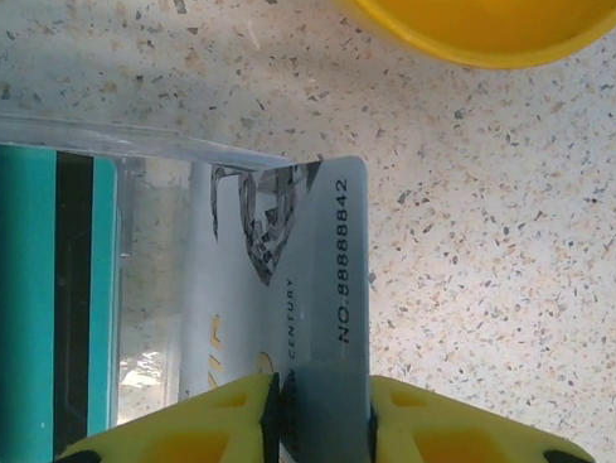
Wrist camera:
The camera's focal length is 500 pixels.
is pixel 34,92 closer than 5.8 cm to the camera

Nope

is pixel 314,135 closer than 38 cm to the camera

Yep

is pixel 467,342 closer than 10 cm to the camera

Nope

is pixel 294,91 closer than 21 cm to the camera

Yep

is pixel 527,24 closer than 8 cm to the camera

Nope

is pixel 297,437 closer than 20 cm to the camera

Yep

